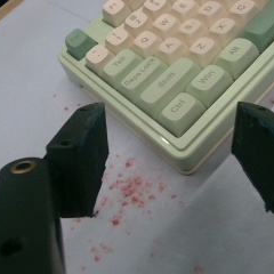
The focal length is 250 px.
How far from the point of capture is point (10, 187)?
7.0 cm

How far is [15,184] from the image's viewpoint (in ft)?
0.235

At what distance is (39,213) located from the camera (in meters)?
0.061

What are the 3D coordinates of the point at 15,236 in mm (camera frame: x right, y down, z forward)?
(-26, 22, 55)

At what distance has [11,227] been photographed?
58 millimetres

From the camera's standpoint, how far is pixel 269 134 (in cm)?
8.5

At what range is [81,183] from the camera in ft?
0.280

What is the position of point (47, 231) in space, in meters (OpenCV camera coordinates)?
(-0.020, 0.021, 0.057)

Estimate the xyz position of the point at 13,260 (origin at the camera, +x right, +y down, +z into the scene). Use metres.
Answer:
(-0.024, 0.024, 0.050)

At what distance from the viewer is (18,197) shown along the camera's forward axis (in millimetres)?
67

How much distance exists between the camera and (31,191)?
0.069 meters

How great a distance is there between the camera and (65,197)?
0.087 m
